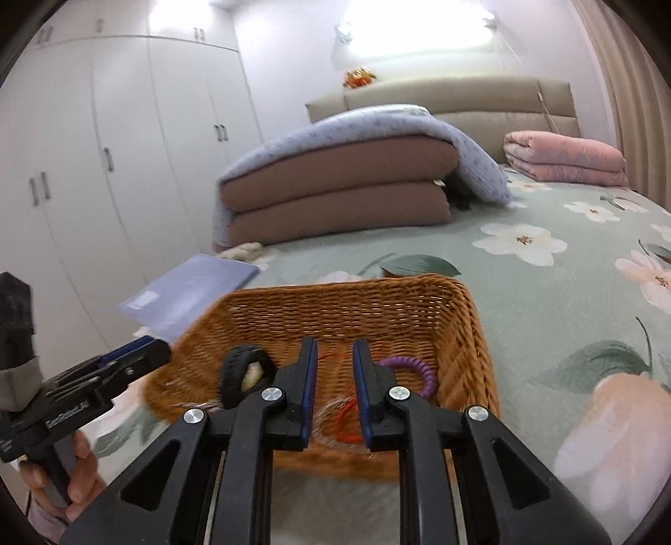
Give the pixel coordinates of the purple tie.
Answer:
[417,366]

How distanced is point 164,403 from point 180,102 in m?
1.681

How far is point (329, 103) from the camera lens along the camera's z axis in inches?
55.68

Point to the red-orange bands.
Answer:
[346, 428]

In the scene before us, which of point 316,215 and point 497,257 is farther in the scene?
point 316,215

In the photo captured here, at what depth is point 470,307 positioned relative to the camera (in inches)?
7.32

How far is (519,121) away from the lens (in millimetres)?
1039

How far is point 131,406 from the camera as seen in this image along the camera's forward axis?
23.7 centimetres

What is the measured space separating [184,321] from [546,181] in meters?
1.306

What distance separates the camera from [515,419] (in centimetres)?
14.3

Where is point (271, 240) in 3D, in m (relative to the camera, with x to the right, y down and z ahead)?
(-0.172, -0.106, 0.679)

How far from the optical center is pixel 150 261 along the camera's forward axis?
103.1 centimetres

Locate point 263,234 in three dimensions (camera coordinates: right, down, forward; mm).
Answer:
(-194, -122, 674)

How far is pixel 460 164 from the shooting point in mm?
511

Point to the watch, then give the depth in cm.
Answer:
(235, 373), 16.2 cm

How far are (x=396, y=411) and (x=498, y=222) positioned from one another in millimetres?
567

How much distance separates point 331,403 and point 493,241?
15.96 inches

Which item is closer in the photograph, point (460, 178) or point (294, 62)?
point (460, 178)

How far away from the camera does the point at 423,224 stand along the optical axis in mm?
555

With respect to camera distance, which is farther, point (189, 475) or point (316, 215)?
point (316, 215)
